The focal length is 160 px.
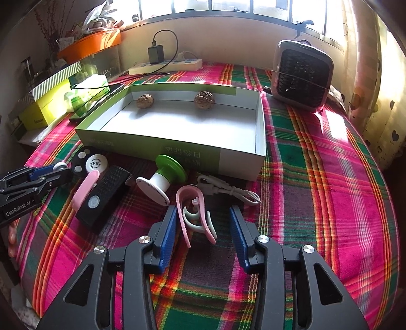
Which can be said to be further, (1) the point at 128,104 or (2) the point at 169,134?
(1) the point at 128,104

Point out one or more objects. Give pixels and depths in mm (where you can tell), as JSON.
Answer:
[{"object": "green box", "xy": [177, 149], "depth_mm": 136}, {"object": "white cable", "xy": [228, 190]}, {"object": "green-and-white spool", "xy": [162, 178], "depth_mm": 125}, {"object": "pink clip", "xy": [193, 211], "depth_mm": 117}]

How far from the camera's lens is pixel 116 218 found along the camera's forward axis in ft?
0.407

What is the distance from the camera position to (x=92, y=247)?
104mm

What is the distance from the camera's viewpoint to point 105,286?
46 millimetres

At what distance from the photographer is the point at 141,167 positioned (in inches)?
6.38

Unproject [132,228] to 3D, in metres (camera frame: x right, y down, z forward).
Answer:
(-0.060, 0.050, 0.119)

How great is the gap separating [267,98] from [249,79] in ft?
0.400

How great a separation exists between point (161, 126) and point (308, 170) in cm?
19.9

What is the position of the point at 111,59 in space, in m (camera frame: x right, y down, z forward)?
(-0.362, -0.444, 0.429)

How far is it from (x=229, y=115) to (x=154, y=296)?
231mm

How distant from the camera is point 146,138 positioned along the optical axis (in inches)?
5.40

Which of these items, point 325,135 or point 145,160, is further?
point 325,135

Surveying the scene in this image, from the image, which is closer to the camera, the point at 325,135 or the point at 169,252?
the point at 169,252

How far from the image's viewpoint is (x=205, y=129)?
19.7 cm

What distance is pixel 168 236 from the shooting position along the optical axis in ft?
0.276

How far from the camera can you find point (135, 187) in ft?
0.478

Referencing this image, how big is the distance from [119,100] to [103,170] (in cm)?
16.4
